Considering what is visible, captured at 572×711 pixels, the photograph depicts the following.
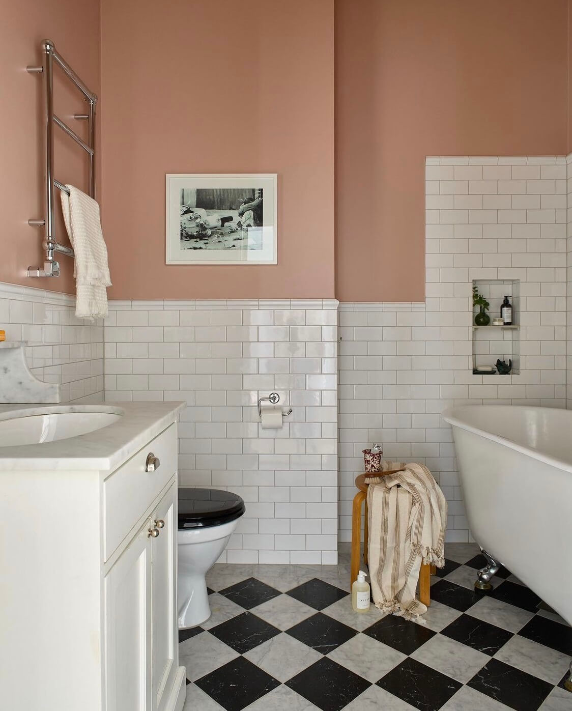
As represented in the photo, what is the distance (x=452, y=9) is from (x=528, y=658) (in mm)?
3338

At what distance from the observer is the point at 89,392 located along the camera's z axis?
269 cm

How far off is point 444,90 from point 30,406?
2.84m

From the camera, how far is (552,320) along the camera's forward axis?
10.4 feet

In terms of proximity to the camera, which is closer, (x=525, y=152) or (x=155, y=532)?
(x=155, y=532)

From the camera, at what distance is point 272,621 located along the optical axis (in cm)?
227

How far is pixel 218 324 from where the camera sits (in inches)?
112

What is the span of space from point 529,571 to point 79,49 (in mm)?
2985

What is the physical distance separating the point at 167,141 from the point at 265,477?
185 centimetres

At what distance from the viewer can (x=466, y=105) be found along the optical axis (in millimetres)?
3146

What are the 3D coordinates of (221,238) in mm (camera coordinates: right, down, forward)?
(-342, -617, 2838)

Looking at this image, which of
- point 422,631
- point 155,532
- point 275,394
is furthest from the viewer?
point 275,394

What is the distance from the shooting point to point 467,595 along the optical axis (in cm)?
250

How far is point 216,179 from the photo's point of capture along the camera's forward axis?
111 inches

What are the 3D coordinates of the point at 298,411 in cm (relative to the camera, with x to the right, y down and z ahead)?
(7, 30, 286)

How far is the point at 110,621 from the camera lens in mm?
1016

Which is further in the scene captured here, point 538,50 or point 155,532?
point 538,50

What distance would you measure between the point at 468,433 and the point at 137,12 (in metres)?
2.72

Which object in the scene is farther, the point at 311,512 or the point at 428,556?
the point at 311,512

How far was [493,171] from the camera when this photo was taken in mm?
3154

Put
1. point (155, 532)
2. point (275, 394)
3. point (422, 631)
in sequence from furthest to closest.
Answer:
point (275, 394)
point (422, 631)
point (155, 532)

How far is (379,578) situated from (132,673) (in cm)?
148

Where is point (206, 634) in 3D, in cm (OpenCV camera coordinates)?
(-32, 112, 217)
